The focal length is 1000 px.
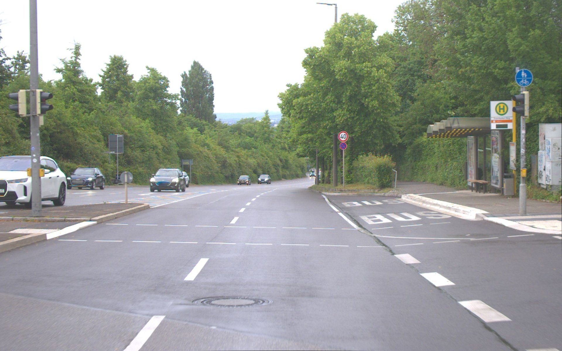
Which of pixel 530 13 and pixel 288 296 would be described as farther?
pixel 530 13

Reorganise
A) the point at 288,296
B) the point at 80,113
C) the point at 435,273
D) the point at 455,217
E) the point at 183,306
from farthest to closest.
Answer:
the point at 80,113, the point at 455,217, the point at 435,273, the point at 288,296, the point at 183,306

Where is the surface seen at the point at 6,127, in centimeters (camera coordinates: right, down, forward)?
(-1546, -251, 5689)

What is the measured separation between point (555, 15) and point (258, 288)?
894 inches

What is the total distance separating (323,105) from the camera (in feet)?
189

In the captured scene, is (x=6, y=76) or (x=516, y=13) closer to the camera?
(x=516, y=13)

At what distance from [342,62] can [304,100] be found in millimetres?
3121

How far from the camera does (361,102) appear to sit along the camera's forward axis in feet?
188

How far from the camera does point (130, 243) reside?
18627 mm

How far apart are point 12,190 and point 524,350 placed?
80.7 ft

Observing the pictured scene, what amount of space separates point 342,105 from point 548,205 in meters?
30.6

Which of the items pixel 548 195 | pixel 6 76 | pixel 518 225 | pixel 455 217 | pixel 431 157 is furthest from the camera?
pixel 6 76

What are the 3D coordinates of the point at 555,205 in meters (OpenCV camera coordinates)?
(7.57, 0.91, 27.43)

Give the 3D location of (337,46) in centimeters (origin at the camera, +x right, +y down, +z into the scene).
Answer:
(397, -840, 6766)

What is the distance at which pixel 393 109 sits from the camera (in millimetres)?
56754

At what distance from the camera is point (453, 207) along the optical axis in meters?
30.0

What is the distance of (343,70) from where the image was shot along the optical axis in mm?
57956

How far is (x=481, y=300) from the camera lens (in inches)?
449

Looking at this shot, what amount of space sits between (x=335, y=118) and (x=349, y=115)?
1350 mm

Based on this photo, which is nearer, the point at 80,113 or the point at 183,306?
the point at 183,306

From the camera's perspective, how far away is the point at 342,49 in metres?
58.9

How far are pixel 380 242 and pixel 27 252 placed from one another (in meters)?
7.08

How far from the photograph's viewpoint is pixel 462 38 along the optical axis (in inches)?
1456
